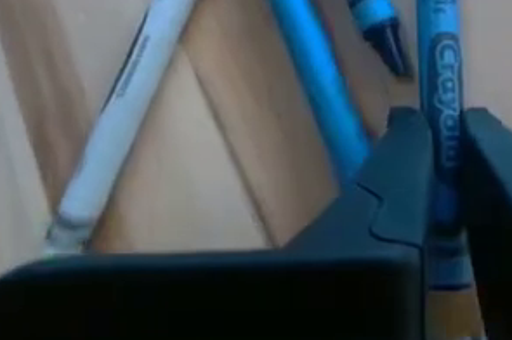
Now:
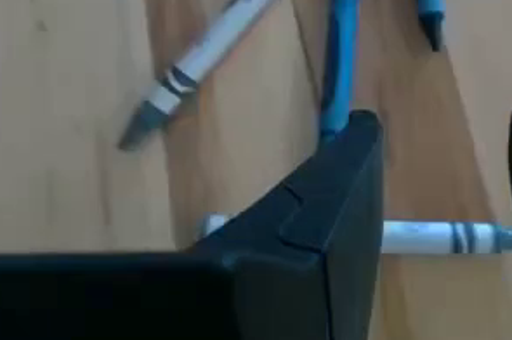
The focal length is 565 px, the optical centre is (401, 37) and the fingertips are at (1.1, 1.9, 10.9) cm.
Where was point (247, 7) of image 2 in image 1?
[122, 103]
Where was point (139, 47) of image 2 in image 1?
[32, 198]
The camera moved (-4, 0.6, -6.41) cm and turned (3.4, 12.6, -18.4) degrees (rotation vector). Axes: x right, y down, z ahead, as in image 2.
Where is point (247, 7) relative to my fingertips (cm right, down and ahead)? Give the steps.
Same point in image 1: (122, 103)
Lens distortion: small
Without the rotation = (122, 103) rotated by (-3.4, -12.6, 18.4) degrees = (-68, 21)
Disparity in x = -68 - 247 = -315 px
Pixels from centre = -68 - 401 = -469 px
Depth = (focal length · move right - pixels from centre · move ahead) / disparity = (565 · (-4) - (-469) · (-6.41)) / (-315) = (-2260 - 3006.29) / (-315) = -5266.29 / (-315) = 16.7 cm
Right of the camera = (x - centre x) · depth / focal length = (247 - 401) · 16.7 / 565 = -4.6 cm
Down from the camera = (y - centre y) · depth / focal length = (7 - 37) · 16.7 / 565 = -0.9 cm
From the fingertips = (right, down, depth) - fingertips = (-4.6, -0.9, 16.7) - (1.1, 1.9, 10.9) = (-5.7, -2.8, 5.8) cm
Between the fingers? no
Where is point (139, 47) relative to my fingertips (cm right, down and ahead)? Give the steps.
Same point in image 1: (32, 198)
Lens distortion: small
Without the rotation = (32, 198) rotated by (-3.4, -12.6, 18.4) degrees = (-234, 96)
Disparity in x = -234 - 139 = -373 px
Pixels from centre = -234 - 401 = -635 px
Depth = (focal length · move right - pixels from centre · move ahead) / disparity = (565 · (-4) - (-635) · (-6.41)) / (-373) = (-2260 - 4070.35) / (-373) = -6330.35 / (-373) = 17.0 cm
Right of the camera = (x - centre x) · depth / focal length = (139 - 401) · 17.0 / 565 = -7.9 cm
Down from the camera = (y - centre y) · depth / focal length = (47 - 37) · 17.0 / 565 = 0.3 cm
From the fingertips = (right, down, depth) - fingertips = (-7.9, 0.3, 17.0) - (1.1, 1.9, 10.9) = (-9.0, -1.6, 6.1) cm
Between the fingers? no
